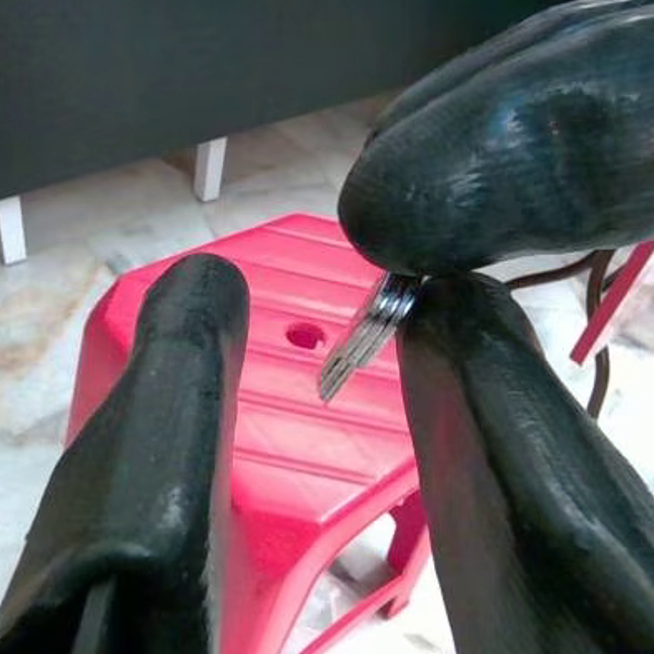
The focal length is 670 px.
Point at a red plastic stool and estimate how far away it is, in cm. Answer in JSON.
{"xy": [322, 471], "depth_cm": 45.1}
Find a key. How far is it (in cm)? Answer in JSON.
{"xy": [373, 323], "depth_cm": 9.2}
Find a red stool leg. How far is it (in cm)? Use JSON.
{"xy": [410, 548], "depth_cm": 73.2}
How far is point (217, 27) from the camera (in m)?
0.953
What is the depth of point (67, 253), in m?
1.166
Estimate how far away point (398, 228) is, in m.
0.075
